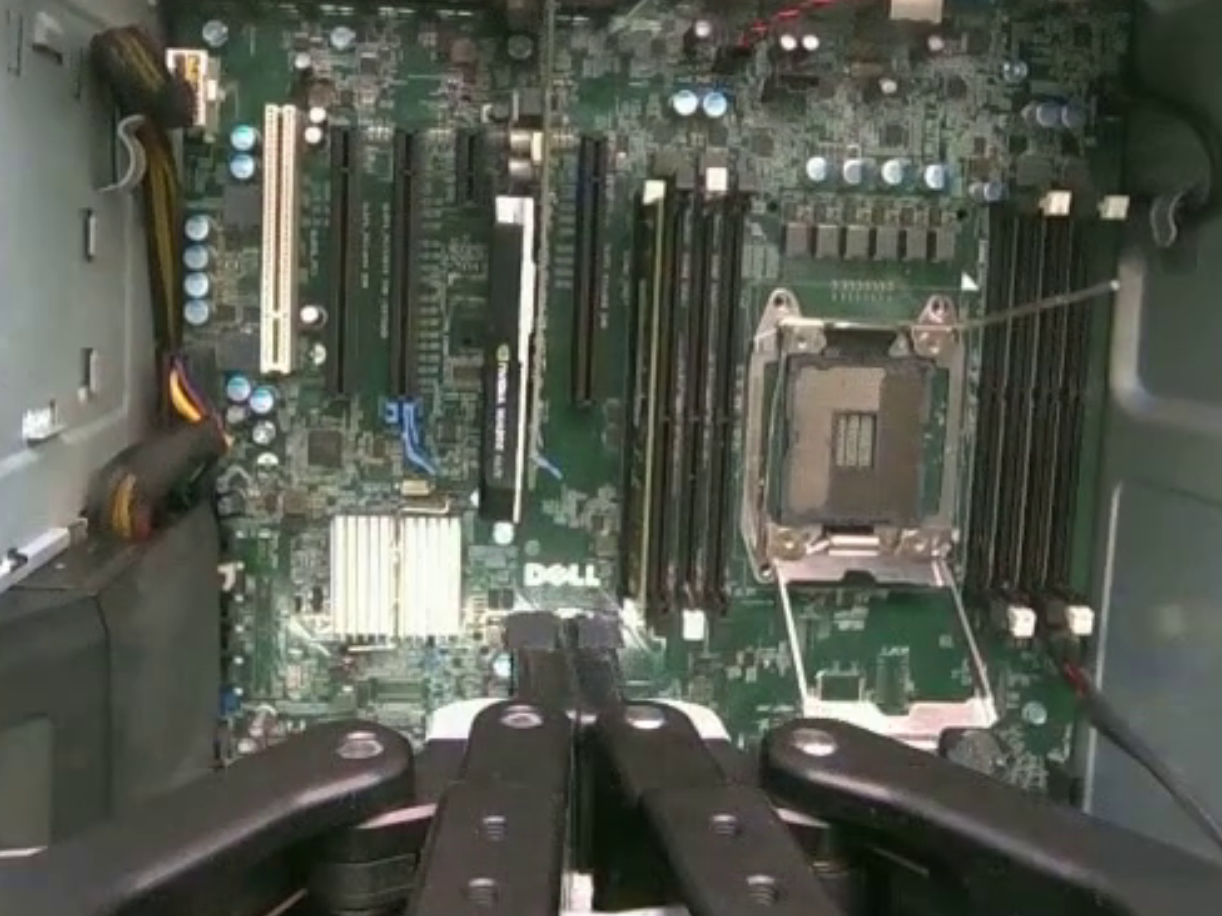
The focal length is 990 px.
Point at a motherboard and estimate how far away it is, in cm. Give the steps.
Pixel: (659, 316)
Edges: (186, 338), (1099, 380)
Apparent size = √((1099 − 186)² + (380 − 338)²) = 914 px
True size ≈ 31.6 cm
Distance = focal length × true size / apparent size = 990 × 31.6 / 914 = 34.2 cm
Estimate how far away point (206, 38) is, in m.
0.320
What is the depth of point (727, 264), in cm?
33.0
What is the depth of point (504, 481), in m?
0.266
